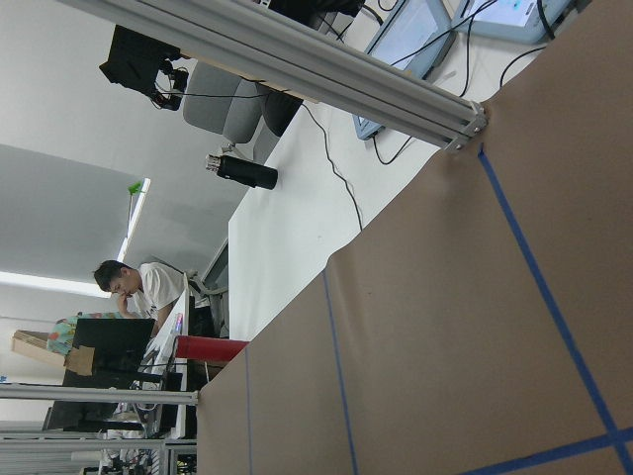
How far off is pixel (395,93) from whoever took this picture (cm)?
52.6 centimetres

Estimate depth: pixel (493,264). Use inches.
21.2 inches

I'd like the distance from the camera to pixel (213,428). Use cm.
125.8 centimetres

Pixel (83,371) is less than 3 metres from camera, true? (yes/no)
Yes

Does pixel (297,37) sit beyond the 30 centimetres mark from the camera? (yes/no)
Yes

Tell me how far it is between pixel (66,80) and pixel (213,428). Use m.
2.243 metres

